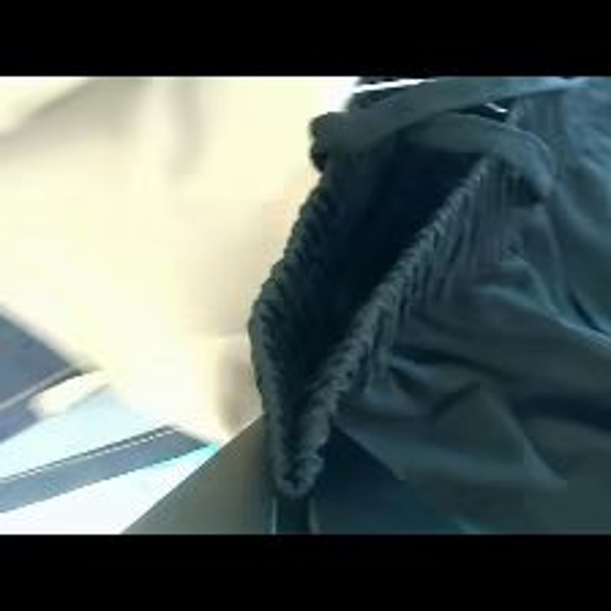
(1) What's the range from the camera to pixel (50,107)? Measure in cm. Tell me briefly.
Solution: Around 23.6 cm.
(2) depth of pixel (47,481)
Measure in cm. Tell me briefly.
Solution: About 31.1 cm from the camera.
(3) Please tell me the depth of pixel (91,137) as seen from the camera. Measure in cm. Answer in a sentence.
Solution: The depth is 24.6 cm.
